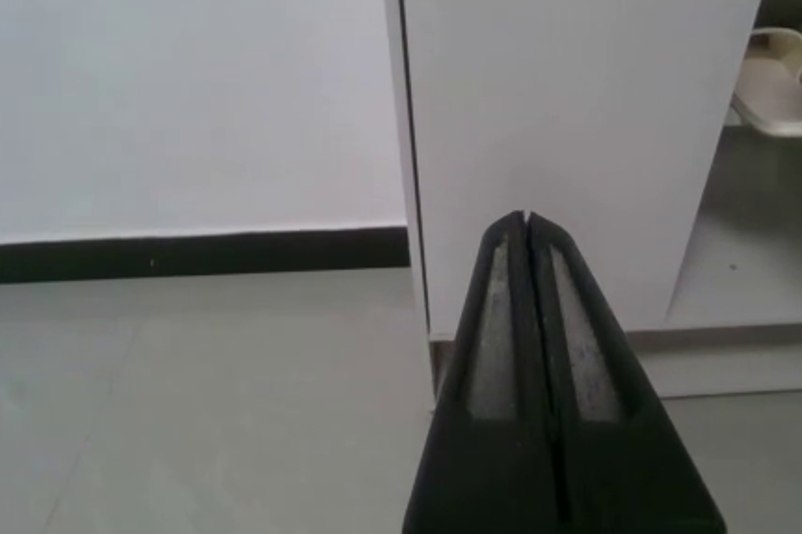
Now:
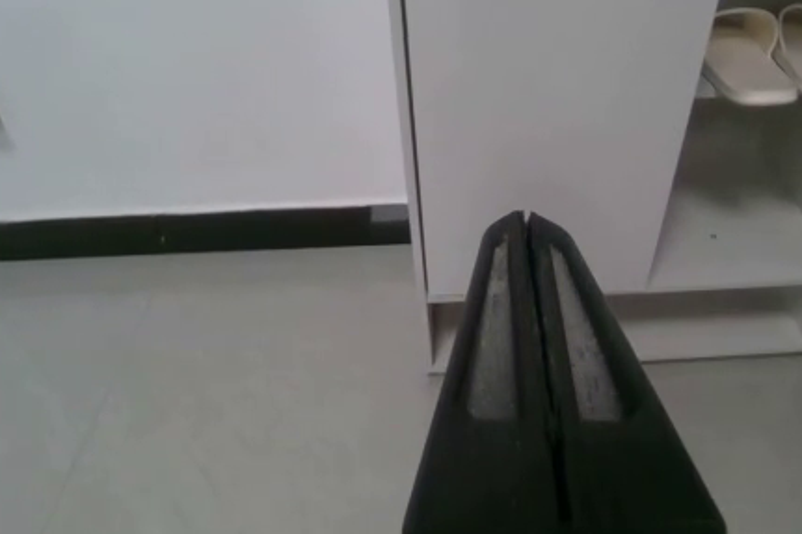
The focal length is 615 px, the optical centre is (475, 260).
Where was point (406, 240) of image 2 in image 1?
[406, 261]
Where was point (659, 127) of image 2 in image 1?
[683, 161]
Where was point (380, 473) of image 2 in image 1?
[378, 522]
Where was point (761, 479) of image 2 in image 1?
[786, 530]
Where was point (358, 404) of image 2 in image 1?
[355, 445]
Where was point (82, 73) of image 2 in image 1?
[64, 91]
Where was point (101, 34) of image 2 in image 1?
[83, 51]
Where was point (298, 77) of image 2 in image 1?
[293, 95]
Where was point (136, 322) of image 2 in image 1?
[122, 352]
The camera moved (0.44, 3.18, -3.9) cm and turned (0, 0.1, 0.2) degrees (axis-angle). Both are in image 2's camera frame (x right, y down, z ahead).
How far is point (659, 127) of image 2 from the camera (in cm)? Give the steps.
Match in image 1: (683, 161)
Lens distortion: small
With the camera's turn undone = (683, 161) rotated by (0, -0.1, -0.2) degrees = (681, 160)
Disparity in y = 160 − 127 = 33 px
Pixels from centre = 160 − 260 = -100 px
Depth = (focal length × move down − pixels from centre × move ahead) ÷ disparity = (615 × 3.18 − (-100) × (-3.9)) ÷ 33 = (1955.7 − 390) ÷ 33 = 1565.7 ÷ 33 = 47.4 cm
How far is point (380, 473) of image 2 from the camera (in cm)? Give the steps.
Match in image 1: (378, 522)
Lens distortion: small
With the camera's turn undone = (378, 522) rotated by (0, -0.1, -0.2) degrees = (378, 522)
Disparity in y = 522 − 473 = 49 px
Pixels from centre = 522 − 260 = 262 px
Depth = (focal length × move down − pixels from centre × move ahead) ÷ disparity = (615 × 3.18 − 262 × (-3.9)) ÷ 49 = (1955.7 − (-1021.8)) ÷ 49 = 2977.5 ÷ 49 = 60.8 cm
